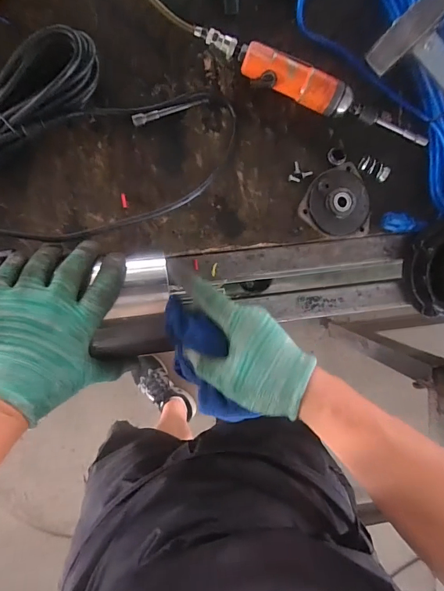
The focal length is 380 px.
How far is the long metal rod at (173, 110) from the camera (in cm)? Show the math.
Opposite edges: (131, 121), (208, 102)
True size across the line of sight ≈ 9.7 cm
Size in the image = √((208 - 131)² + (121 - 102)²) = 79 px
Distance from the camera = focal length × true size / size in the image = 380 × 9.7 / 79 = 46.7 cm
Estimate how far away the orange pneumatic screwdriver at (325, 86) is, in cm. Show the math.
Opposite edges: (194, 30), (426, 146)
True size across the line of sight ≈ 32.4 cm
Size in the image = √((426 - 194)² + (146 - 30)²) = 259 px
Distance from the camera = focal length × true size / size in the image = 380 × 32.4 / 259 = 47.5 cm
